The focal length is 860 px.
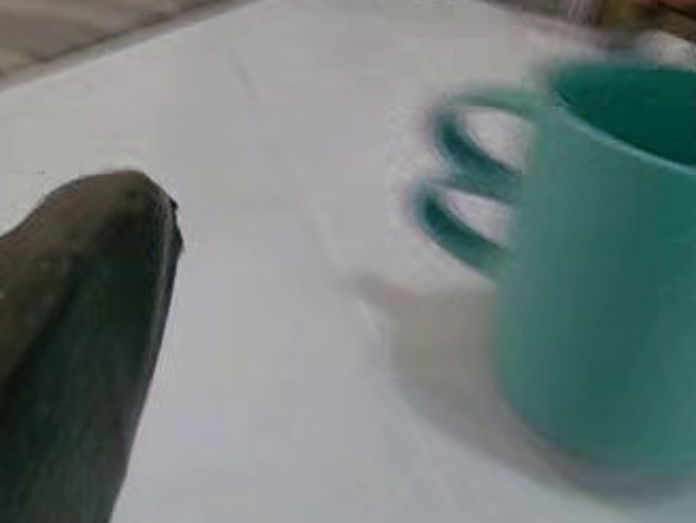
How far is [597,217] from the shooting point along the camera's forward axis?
18.7 cm

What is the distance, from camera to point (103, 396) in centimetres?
7.9

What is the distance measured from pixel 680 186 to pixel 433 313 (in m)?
0.118

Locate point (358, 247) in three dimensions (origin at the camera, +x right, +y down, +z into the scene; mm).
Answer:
(4, -5, 307)

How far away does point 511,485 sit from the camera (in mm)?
218

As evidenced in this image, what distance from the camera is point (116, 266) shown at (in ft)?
0.265

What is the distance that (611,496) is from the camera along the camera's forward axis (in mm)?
219

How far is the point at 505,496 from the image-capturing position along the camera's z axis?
0.215 metres

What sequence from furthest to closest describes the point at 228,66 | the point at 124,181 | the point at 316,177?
the point at 228,66 > the point at 316,177 > the point at 124,181

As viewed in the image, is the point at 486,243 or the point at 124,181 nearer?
the point at 124,181

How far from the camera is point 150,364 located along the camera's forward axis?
0.094 meters

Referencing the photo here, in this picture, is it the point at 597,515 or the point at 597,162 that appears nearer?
the point at 597,162

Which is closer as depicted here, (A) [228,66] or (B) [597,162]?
(B) [597,162]

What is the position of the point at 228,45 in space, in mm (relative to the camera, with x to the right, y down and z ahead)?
(-67, -122, 482)

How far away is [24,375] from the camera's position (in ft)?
0.212

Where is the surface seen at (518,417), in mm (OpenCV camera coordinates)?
(47, 43, 240)

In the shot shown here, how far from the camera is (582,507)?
0.214 m

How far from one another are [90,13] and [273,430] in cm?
35.4

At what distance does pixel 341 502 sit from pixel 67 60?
30.8 centimetres

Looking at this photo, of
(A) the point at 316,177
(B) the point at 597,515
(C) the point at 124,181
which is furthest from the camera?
(A) the point at 316,177

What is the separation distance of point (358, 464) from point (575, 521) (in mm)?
54

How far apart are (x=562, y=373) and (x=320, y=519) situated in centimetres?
6.7

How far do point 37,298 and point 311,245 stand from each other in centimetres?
23.5
